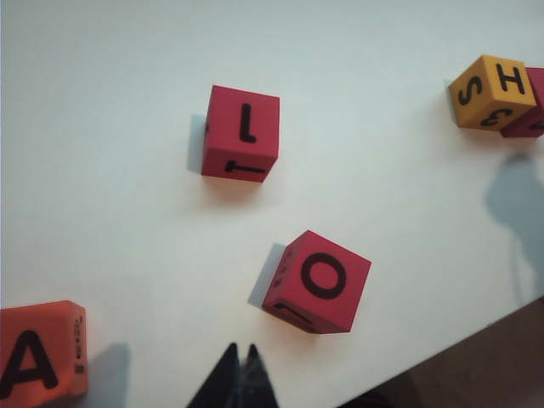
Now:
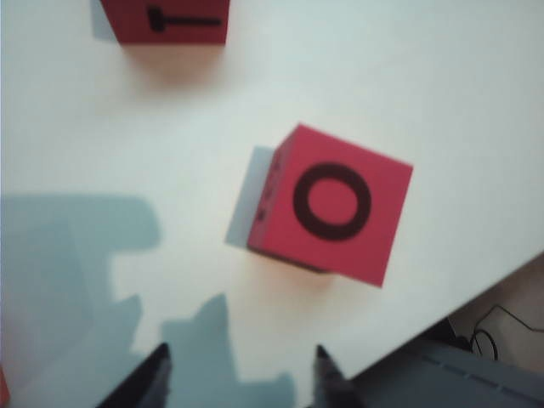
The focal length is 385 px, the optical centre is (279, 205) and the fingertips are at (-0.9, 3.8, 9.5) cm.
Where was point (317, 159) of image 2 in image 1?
[316, 250]
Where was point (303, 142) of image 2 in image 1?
[308, 240]
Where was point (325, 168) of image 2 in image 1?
[320, 256]
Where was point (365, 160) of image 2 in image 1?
[343, 254]
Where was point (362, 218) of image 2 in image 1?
[340, 287]
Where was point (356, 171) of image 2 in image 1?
[338, 260]
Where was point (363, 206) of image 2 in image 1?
[341, 281]
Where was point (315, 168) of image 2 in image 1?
[315, 255]
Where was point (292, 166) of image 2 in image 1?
[301, 253]
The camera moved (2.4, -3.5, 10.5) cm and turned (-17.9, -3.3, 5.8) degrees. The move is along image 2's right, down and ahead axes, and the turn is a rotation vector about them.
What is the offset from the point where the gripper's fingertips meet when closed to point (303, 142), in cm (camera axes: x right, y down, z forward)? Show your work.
Same point in image 1: (308, 240)
Lens distortion: small
With the camera's turn undone = (308, 240) rotated by (17.9, 3.3, -5.8) degrees = (329, 114)
Parallax in y = 114 - 142 = -28 px
Pixels from centre = 114 - 205 = -91 px
Depth = (focal length × move down - pixels from centre × move ahead) / parallax = (385 × (-3.5) - (-91) × 10.5) / (-28) = (-1347.5 - (-955.5)) / (-28) = -392 / (-28) = 14.0 cm
Right of the camera = (x - centre x) × depth / focal length = (303 - 279) × 14.0 / 385 = 0.9 cm
Down from the camera = (y - centre y) × depth / focal length = (142 - 205) × 14.0 / 385 = -2.3 cm
From the fingertips = (right, down, depth) - fingertips = (0.9, -2.3, 14.0) - (-0.9, 3.8, 9.5) = (1.8, -6.1, 4.5) cm
Between the fingers? no
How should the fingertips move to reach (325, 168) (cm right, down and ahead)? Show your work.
Same point in image 1: (320, 256)
Lens distortion: small
With the camera's turn undone = (320, 256) rotated by (17.9, 3.3, -5.8) degrees = (342, 129)
Parallax in y = 129 - 168 = -39 px
Pixels from centre = 129 - 205 = -76 px
Depth = (focal length × move down - pixels from centre × move ahead) / parallax = (385 × (-3.5) - (-76) × 10.5) / (-39) = (-1347.5 - (-798)) / (-39) = -549.5 / (-39) = 14.1 cm
Right of the camera = (x - centre x) × depth / focal length = (325 - 279) × 14.1 / 385 = 1.7 cm
Down from the camera = (y - centre y) × depth / focal length = (168 - 205) × 14.1 / 385 = -1.4 cm
From the fingertips = (right, down, depth) - fingertips = (1.7, -1.4, 14.1) - (-0.9, 3.8, 9.5) = (2.6, -5.2, 4.6) cm
Between the fingers? no
